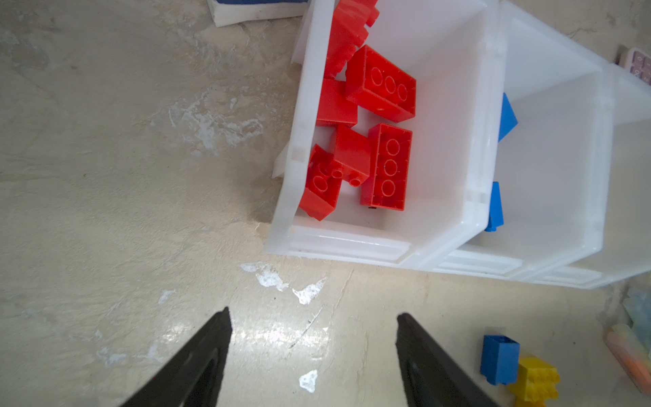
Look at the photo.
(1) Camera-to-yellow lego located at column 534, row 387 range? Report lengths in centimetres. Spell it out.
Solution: Twenty-four centimetres.
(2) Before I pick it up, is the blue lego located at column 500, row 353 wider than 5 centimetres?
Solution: No.
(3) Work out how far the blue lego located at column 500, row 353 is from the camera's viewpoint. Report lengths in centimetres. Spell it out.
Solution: Twenty-three centimetres.
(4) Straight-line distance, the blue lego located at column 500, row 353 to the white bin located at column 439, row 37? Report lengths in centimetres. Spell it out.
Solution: Twenty-nine centimetres.
